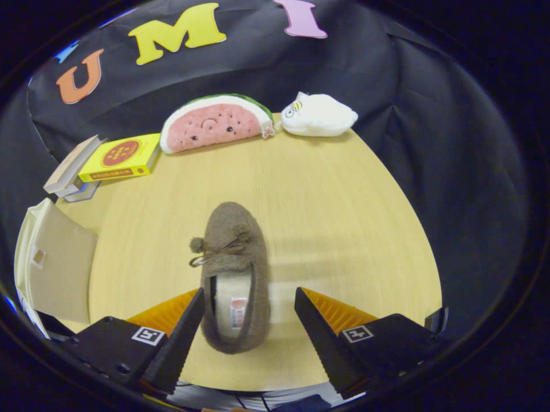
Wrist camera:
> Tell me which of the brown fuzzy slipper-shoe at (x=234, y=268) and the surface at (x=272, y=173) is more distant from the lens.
The surface at (x=272, y=173).
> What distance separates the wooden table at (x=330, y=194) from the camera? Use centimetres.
Approximately 34.0 cm.
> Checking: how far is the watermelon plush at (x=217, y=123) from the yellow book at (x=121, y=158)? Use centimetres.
Approximately 30.9 cm.
